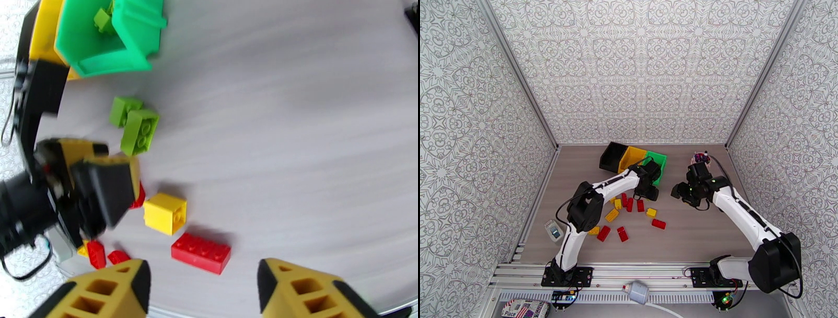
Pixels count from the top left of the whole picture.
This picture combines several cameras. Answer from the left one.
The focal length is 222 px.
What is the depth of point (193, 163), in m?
0.236
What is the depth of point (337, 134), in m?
0.166
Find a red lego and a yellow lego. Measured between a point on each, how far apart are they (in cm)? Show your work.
Red lego: at (200, 254), depth ~ 22.7 cm
Yellow lego: at (164, 213), depth ~ 22.7 cm
Offset in the image plane ~ 6.1 cm
Depth offset = 22.7 - 22.7 = 0.0 cm
Straight-line distance = sqrt(offset in the image plane**2 + depth offset**2) = sqrt(6.1**2 + 0.0**2) = 6.1 cm
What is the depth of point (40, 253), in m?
0.555
